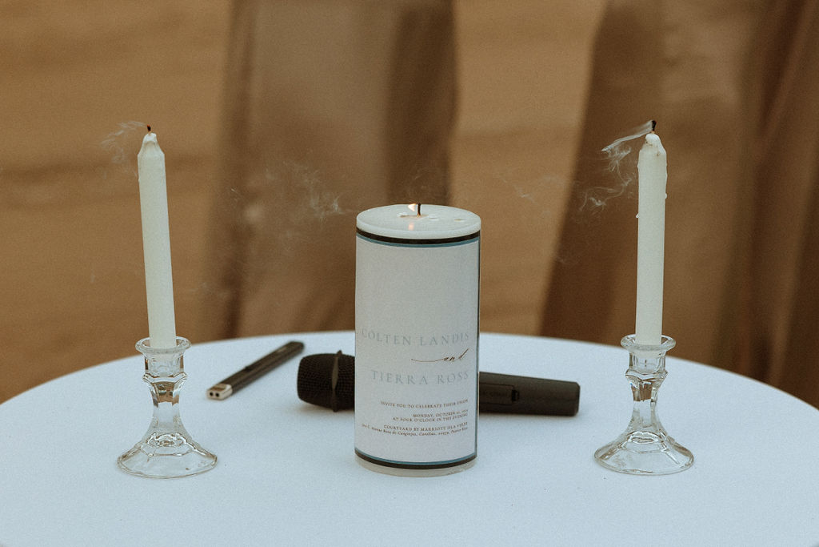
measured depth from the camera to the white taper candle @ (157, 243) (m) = 0.965
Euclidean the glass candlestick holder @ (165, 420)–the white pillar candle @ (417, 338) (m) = 0.172
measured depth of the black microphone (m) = 1.092
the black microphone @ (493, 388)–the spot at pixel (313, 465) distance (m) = 0.147
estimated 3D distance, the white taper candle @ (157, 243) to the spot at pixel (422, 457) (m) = 0.208
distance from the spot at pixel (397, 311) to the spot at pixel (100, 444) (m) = 0.227
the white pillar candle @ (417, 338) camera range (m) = 0.971
